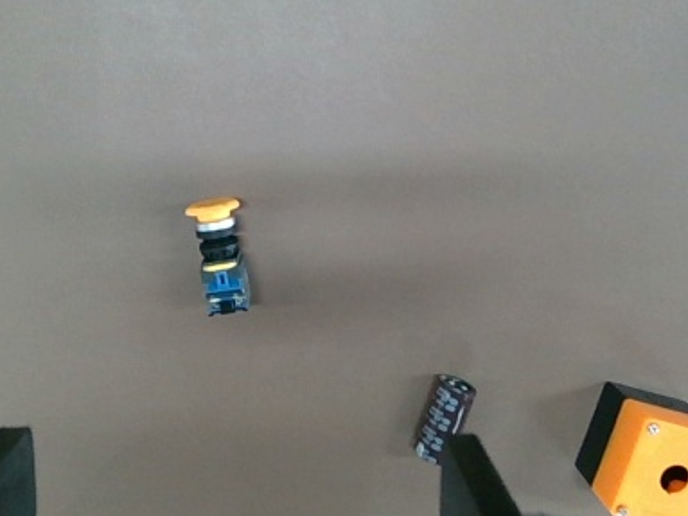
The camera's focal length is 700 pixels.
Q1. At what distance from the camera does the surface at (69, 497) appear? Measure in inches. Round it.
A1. The distance from the camera to the surface at (69, 497) is 22 inches.

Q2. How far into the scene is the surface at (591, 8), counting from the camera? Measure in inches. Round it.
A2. Seen from the camera, the surface at (591, 8) lies at a depth of 19 inches.

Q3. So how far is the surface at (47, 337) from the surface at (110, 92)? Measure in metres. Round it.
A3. The distance from the surface at (47, 337) to the surface at (110, 92) is 0.19 metres.

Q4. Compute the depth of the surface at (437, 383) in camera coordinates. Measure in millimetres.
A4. Relative to the camera, the surface at (437, 383) sits at a depth of 554 millimetres.

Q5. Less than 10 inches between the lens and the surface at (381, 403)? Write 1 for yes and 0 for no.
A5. 0

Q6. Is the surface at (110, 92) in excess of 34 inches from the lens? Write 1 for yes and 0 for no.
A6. 0

